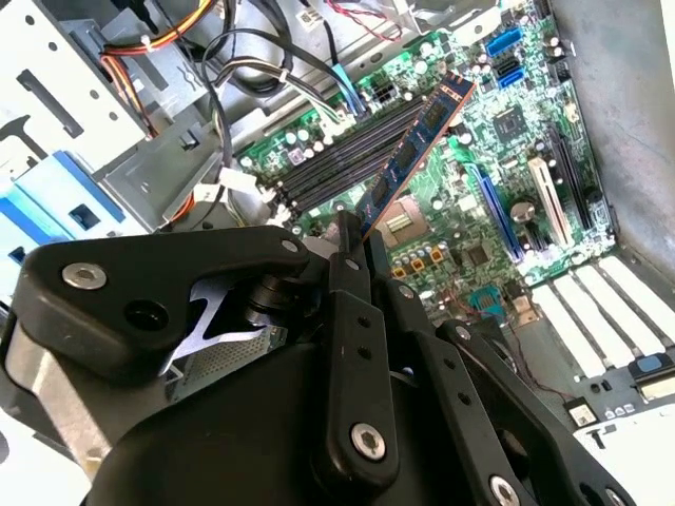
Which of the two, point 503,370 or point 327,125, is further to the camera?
point 327,125

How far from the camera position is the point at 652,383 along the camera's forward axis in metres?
0.270

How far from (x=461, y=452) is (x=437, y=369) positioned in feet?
0.065

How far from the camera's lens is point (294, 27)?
0.291 metres

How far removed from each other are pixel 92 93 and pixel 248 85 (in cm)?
15.9

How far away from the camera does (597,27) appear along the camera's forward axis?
0.240 m

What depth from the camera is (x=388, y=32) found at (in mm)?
293

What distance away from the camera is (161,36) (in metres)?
0.242

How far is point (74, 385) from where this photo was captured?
0.066 metres

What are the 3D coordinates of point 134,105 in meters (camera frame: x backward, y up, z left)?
(-0.298, 0.105, 0.145)

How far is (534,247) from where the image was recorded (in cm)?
36.5

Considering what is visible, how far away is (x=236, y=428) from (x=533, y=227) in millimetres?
349

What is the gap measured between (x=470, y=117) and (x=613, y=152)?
0.104 meters

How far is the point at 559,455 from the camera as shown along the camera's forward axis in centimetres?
8.1

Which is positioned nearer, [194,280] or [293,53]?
[194,280]

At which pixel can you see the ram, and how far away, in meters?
[417, 148], 0.144 meters

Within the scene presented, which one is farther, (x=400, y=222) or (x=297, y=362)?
(x=400, y=222)

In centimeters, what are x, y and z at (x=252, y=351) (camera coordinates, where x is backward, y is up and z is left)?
(-27.7, -6.6, 5.6)
